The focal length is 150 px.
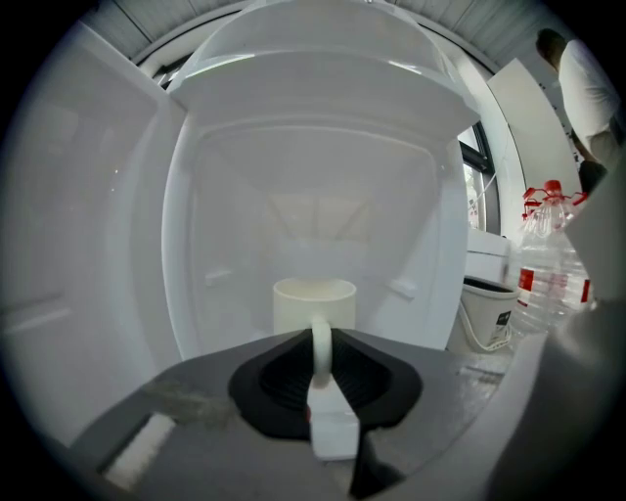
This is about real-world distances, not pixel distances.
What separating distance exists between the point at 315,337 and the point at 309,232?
21.8 cm

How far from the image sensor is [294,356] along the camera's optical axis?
0.076 meters

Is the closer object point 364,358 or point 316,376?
point 364,358

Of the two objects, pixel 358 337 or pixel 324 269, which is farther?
pixel 324 269

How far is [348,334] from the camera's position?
0.095 meters

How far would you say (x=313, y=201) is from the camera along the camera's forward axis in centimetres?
28.1

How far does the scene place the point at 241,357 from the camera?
0.060 metres

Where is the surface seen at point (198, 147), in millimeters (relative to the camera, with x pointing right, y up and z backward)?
(-98, 88, -89)

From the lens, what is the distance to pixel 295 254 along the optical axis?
29.6 cm

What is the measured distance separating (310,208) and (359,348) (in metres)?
0.256

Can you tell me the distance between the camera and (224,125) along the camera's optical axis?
0.292 feet

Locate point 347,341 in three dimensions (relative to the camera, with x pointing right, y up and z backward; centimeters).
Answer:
(2.0, -5.6, -8.3)

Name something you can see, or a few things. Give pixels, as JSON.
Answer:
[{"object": "cup", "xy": [314, 299]}]

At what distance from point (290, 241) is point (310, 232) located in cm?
4.5

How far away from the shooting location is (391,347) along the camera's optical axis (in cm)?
6.9

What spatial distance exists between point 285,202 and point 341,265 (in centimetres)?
17.1

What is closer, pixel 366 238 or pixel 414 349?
pixel 414 349

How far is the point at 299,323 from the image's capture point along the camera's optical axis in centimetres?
11.0
